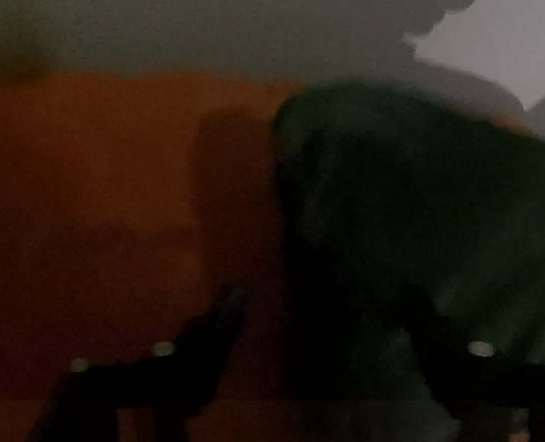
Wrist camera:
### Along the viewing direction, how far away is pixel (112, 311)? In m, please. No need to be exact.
around 0.20 metres

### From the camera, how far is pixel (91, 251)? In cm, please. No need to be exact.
around 21 centimetres

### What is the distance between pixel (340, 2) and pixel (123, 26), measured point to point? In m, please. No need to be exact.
around 0.29 metres

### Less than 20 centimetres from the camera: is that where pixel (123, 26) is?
nope

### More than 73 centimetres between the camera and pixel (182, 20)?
nope

